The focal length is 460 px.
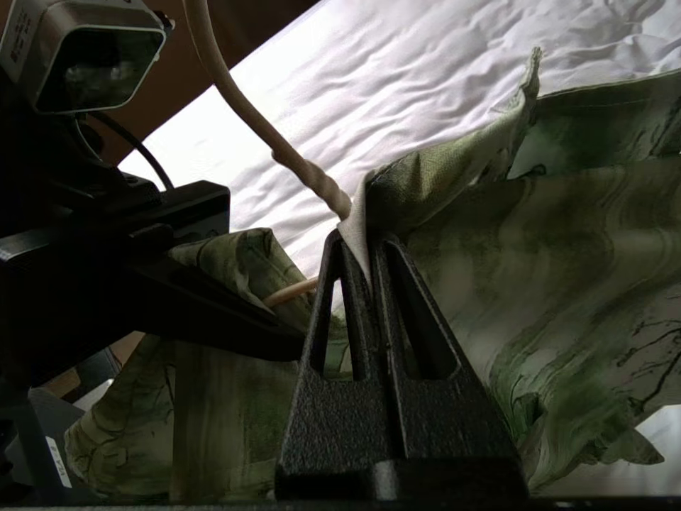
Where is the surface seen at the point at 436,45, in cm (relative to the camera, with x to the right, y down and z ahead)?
(14.2, -31.3, 68.4)

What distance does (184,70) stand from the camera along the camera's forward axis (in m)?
1.599

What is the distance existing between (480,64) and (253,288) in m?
0.595

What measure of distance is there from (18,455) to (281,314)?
25.1cm

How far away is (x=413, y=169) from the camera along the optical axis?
143 mm

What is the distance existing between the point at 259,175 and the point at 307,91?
6.54 inches

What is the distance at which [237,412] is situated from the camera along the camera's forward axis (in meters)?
0.167

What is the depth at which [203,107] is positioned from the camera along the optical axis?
2.642 ft

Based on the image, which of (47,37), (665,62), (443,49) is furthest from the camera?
(443,49)

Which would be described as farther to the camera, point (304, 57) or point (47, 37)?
point (304, 57)

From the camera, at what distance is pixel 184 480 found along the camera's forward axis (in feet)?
0.548

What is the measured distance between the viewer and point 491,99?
612 millimetres

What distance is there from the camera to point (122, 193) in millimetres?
177

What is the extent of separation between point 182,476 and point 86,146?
5.36 inches

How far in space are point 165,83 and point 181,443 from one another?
166.5cm

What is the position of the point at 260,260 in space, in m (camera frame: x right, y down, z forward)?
(-0.030, 0.002, 0.170)

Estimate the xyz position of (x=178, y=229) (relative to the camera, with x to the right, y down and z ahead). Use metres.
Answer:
(-0.069, -0.011, 0.192)

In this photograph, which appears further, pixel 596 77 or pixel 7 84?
pixel 596 77

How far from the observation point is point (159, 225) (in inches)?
6.98

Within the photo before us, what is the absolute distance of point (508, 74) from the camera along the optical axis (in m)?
0.620

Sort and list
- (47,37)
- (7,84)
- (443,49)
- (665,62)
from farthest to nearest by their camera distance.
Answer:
(443,49)
(665,62)
(7,84)
(47,37)

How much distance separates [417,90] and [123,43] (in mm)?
562
